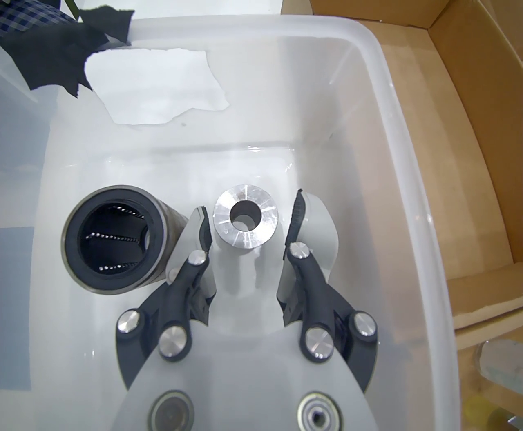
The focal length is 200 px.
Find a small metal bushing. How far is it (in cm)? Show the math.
Location: (246, 237)
Endpoints: (218, 199), (273, 233)
Apparent size = sqrt((273 - 218)**2 + (233 - 199)**2) = 65 px
Real size ~ 3.8 cm
Depth = focal length * real size / apparent size = 200 * 3.8 / 65 = 11.7 cm
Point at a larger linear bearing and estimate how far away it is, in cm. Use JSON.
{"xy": [115, 245], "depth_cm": 11.3}
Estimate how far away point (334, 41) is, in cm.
9.1
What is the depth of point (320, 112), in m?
0.132
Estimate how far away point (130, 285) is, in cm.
8.6
